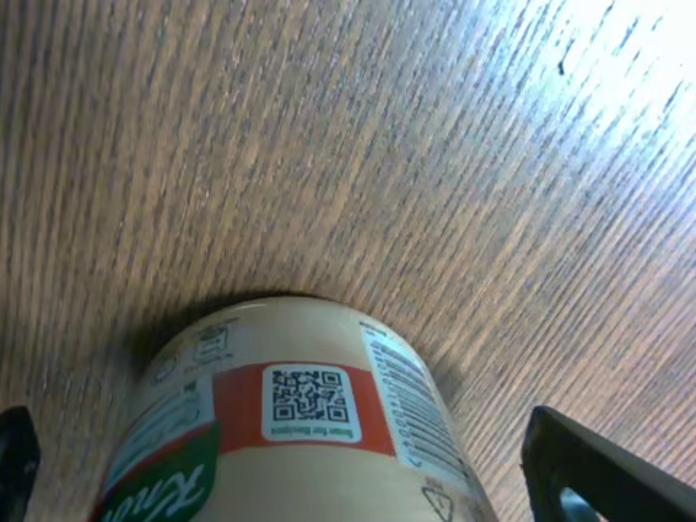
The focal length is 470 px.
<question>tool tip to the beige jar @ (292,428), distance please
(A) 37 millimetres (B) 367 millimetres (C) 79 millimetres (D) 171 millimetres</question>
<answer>A</answer>
